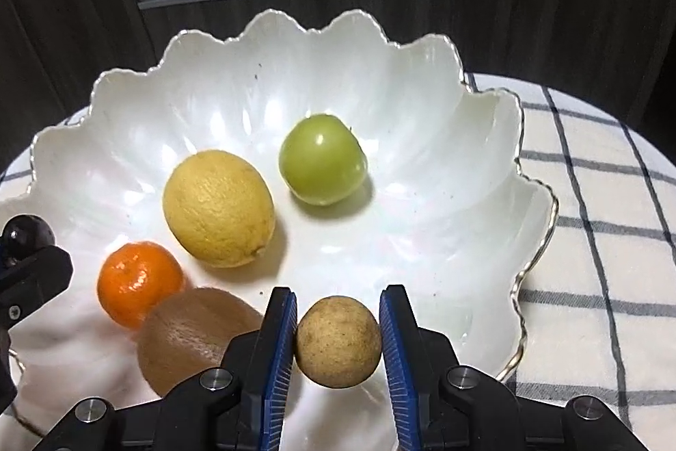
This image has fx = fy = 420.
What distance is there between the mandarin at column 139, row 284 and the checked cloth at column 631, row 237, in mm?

About 278mm

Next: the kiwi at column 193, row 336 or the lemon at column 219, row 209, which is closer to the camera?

The kiwi

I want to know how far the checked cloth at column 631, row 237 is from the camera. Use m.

About 0.214m

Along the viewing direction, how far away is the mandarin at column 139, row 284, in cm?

About 18.1cm

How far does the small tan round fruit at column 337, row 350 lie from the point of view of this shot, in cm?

About 10.1cm

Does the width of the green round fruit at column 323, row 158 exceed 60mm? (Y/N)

N

